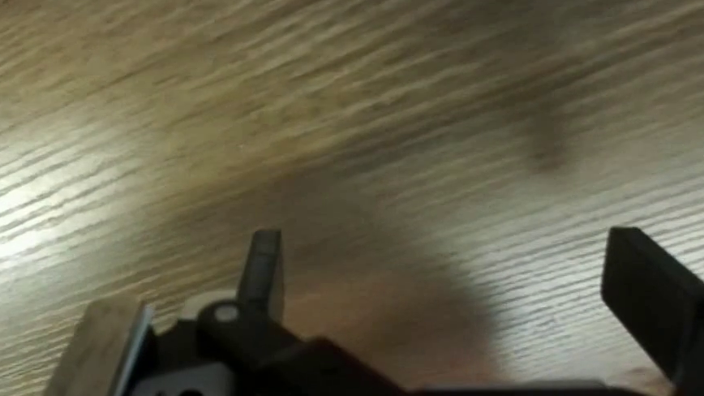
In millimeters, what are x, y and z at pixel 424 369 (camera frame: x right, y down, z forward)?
(26, 61, 214)

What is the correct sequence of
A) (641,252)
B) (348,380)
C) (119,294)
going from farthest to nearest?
(119,294) > (641,252) > (348,380)

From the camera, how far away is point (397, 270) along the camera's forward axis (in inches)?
7.58

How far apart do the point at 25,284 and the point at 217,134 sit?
0.091 m

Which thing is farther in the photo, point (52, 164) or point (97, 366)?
point (52, 164)

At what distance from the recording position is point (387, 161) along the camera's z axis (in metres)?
0.172

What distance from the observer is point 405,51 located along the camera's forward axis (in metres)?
0.156

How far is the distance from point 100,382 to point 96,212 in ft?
0.338

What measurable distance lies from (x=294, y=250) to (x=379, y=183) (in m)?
0.036

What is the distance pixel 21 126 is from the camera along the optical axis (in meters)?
0.170

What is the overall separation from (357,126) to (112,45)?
6.9 cm

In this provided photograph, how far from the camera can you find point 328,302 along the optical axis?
0.200 metres

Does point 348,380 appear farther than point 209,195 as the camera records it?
No

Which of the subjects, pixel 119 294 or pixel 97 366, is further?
pixel 119 294

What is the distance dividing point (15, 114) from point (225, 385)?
109 millimetres

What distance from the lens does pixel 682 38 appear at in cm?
15.2

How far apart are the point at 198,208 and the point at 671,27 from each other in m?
0.140

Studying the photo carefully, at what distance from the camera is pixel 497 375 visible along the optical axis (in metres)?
0.214

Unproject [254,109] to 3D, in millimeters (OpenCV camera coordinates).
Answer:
(-27, -25, 165)

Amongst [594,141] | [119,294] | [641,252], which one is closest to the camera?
[641,252]

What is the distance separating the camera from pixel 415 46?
155 mm

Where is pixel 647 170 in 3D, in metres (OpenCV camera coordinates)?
(0.085, -0.008, 0.171)

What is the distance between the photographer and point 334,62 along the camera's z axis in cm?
15.8
